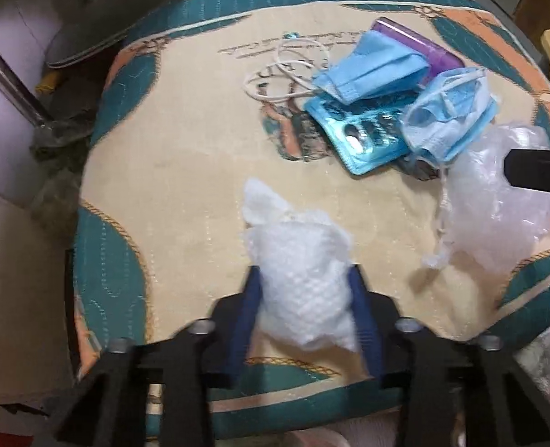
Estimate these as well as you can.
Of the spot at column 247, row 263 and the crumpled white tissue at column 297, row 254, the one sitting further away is the spot at column 247, row 263.
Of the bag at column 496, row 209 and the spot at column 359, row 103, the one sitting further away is the spot at column 359, row 103.
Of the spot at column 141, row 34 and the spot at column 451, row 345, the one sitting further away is the spot at column 141, row 34.
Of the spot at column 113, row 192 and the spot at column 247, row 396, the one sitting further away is the spot at column 113, row 192.
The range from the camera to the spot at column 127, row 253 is 163 millimetres.
